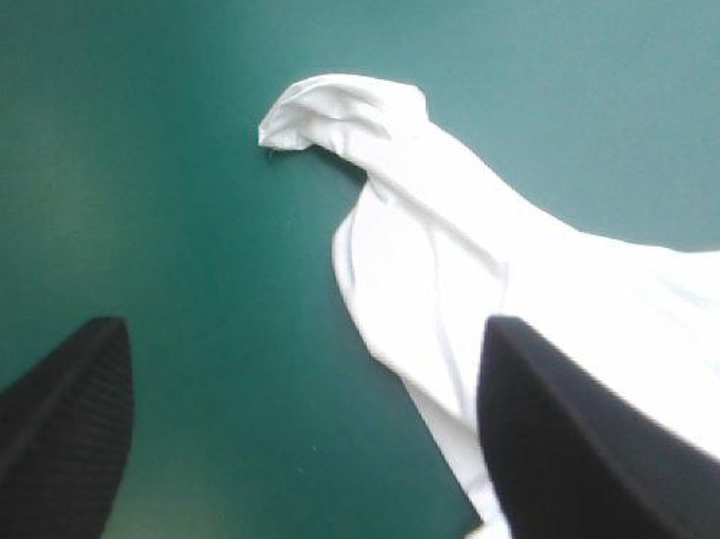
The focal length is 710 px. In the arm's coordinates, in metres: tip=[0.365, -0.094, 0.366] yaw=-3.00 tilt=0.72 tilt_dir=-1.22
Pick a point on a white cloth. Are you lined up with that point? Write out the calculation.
White cloth: pixel (442, 250)
Spot straight below the gripper: (408, 408)
Offset right in the picture ≈ 0.027 m
Offset up in the picture ≈ 0.083 m
Picture right, in the arm's axes = (cos(yaw), sin(yaw)) = (cos(-3.00), sin(-3.00)) = (-0.990, -0.141)
Picture up, in the arm's axes = (-sin(yaw), cos(yaw)) = (0.141, -0.990)
Move = offset right × picture right + offset up × picture up = 0.027 × (-0.990, -0.141) + 0.083 × (0.141, -0.990) = (-0.015, -0.086) m
Goal = tip + move = (0.365, -0.094) + (-0.015, -0.086) = (0.350, -0.180) m
Distance to move = √((-0.015)² + (-0.086)²) = 0.087 m
Lined up (within 0.02 m)? 0.087 ≥ 0.02, so no
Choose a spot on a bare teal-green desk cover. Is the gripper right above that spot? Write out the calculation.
Bare teal-green desk cover: pixel (64, 81)
Spot straight below the gripper: (408, 408)
Offset right in the picture ≈ -0.219 m
Offset up in the picture ≈ 0.224 m
Picture right, in the arm's axes = (cos(yaw), sin(yaw)) = (cos(-3.00), sin(-3.00)) = (-0.990, -0.141)
Picture up, in the arm's axes = (-sin(yaw), cos(yaw)) = (0.141, -0.990)
Move = offset right × picture right + offset up × picture up = -0.219 × (-0.990, -0.141) + 0.224 × (0.141, -0.990) = (0.248, -0.191) m
Goal = tip + move = (0.365, -0.094) + (0.248, -0.191) = (0.613, -0.285) m
Distance to move = √(0.248² + (-0.191)²) = 0.313 m
Lined up (within 0.02 m)? 0.313 ≥ 0.02, so no
